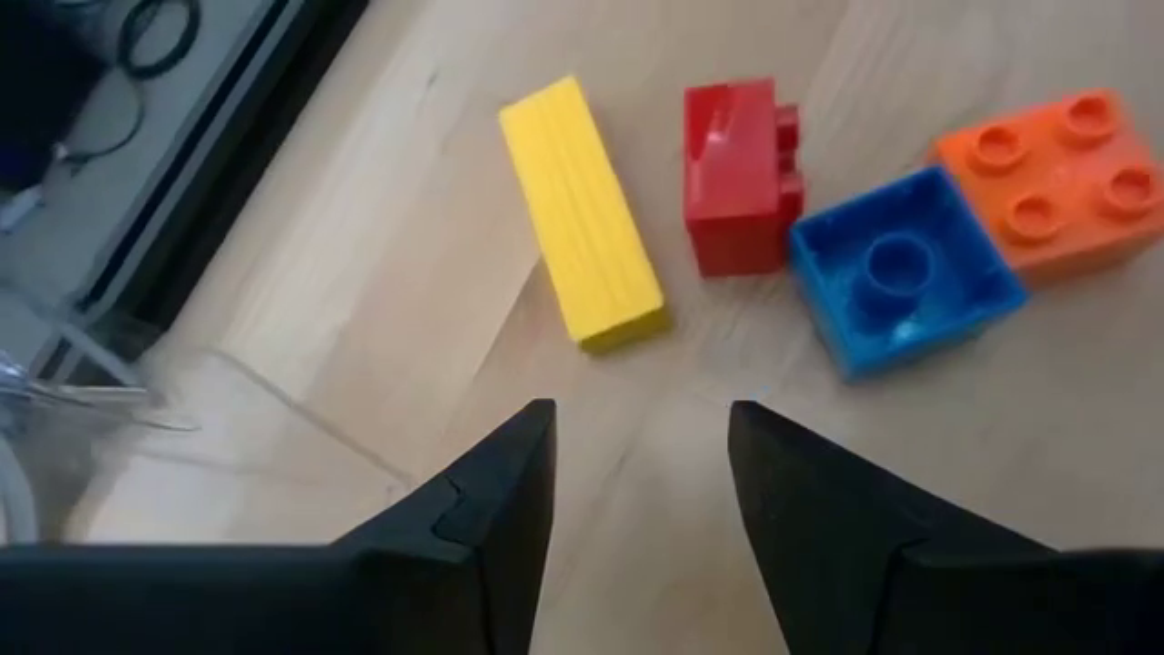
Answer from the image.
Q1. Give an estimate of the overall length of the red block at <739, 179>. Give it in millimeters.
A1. Estimated 41 mm.

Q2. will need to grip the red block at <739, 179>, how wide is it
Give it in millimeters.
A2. Looks like 22 mm.

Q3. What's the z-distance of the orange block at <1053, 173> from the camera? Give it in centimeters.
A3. Somewhere near 11 cm.

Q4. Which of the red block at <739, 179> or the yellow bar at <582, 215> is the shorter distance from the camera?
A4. The red block is nearer the lens.

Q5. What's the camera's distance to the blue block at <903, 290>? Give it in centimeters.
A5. 11 cm from the camera.

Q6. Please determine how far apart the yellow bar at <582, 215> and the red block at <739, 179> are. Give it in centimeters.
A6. It comes to 4 cm.

